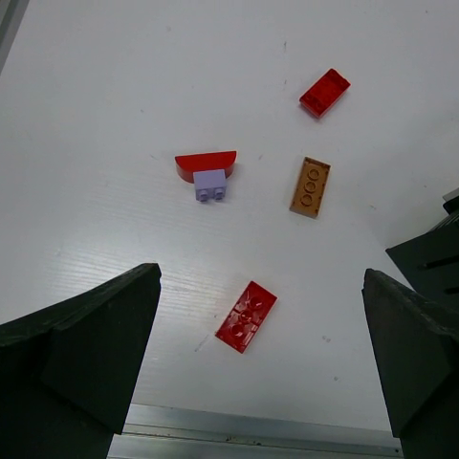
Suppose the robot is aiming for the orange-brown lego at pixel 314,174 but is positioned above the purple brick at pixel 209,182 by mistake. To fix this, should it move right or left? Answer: right
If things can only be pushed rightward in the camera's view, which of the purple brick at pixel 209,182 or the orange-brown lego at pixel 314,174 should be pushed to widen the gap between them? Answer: the orange-brown lego
